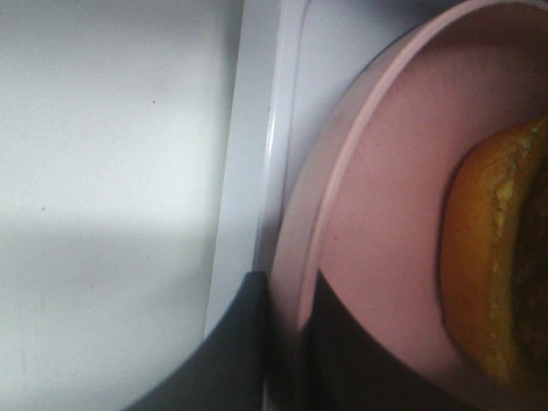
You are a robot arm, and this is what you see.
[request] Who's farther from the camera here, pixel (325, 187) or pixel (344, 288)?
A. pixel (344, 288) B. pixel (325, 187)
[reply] A
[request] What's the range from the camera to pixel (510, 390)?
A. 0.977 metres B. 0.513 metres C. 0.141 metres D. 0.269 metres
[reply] C
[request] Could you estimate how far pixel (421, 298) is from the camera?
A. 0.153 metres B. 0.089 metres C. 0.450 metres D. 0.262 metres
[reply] A
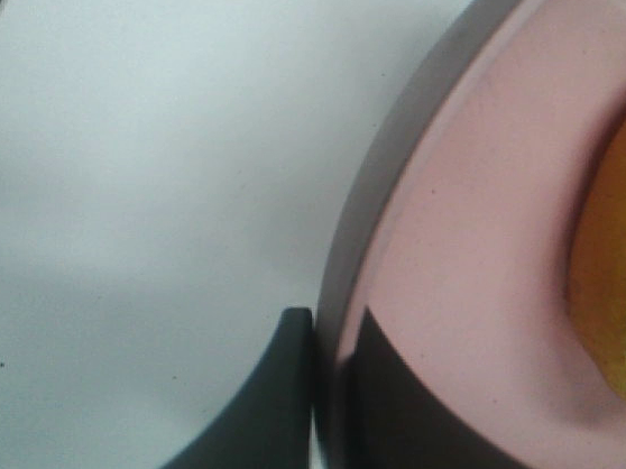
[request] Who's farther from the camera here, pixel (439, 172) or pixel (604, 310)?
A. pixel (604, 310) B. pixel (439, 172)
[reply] A
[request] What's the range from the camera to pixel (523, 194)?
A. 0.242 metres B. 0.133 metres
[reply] B
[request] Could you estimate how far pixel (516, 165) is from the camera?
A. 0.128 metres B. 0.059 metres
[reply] A
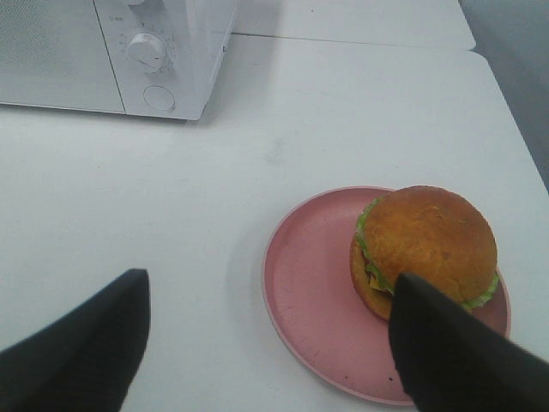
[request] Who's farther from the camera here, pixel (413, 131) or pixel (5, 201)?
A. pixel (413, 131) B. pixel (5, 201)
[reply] A
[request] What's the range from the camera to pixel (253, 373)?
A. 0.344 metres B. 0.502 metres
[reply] A
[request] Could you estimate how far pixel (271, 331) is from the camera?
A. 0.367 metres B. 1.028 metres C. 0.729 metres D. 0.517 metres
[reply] A
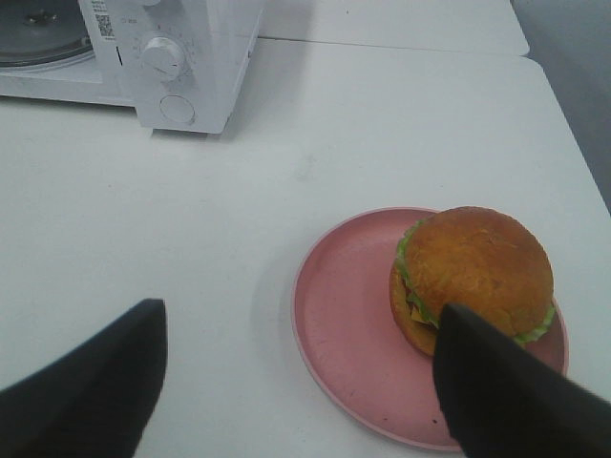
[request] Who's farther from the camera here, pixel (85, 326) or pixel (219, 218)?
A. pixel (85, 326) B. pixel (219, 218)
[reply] B
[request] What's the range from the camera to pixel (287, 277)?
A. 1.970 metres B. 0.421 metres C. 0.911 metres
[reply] B
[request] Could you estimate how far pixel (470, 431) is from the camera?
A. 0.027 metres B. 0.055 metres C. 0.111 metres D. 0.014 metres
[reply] C
